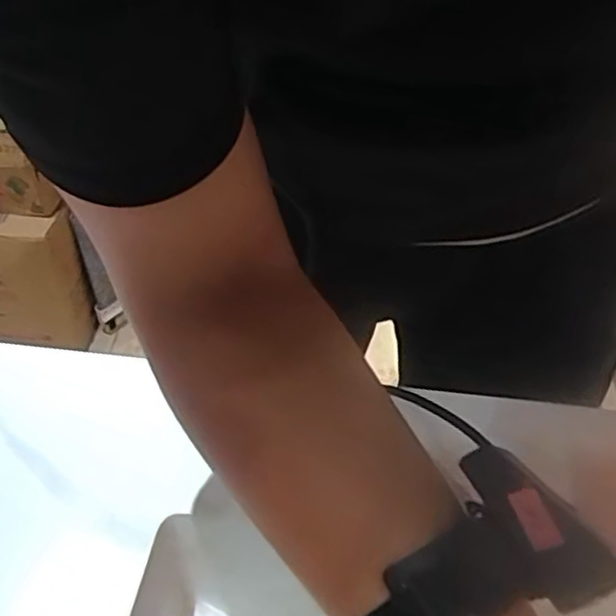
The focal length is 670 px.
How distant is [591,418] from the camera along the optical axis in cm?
51.7

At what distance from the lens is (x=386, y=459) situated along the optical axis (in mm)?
312

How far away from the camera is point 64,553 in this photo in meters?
0.442

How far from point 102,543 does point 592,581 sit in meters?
0.303

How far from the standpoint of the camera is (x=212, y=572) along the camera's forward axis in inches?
17.91

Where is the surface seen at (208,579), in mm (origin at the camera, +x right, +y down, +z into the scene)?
(-71, 185, 458)

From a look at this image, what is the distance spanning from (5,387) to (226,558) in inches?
9.06

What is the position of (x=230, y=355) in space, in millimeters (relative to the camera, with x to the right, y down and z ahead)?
(-38, 22, 310)

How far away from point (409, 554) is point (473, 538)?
0.027 m

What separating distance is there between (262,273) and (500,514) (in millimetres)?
148

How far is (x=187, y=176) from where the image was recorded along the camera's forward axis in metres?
0.270

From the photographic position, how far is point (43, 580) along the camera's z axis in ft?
1.399

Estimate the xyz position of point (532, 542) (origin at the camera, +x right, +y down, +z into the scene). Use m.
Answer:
(0.088, 0.095, 0.297)

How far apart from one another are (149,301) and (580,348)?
0.400 m

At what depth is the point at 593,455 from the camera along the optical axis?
498mm

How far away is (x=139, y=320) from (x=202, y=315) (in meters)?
0.030

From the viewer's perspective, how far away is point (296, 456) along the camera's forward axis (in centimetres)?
30.4

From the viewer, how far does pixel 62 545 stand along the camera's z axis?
0.448 m
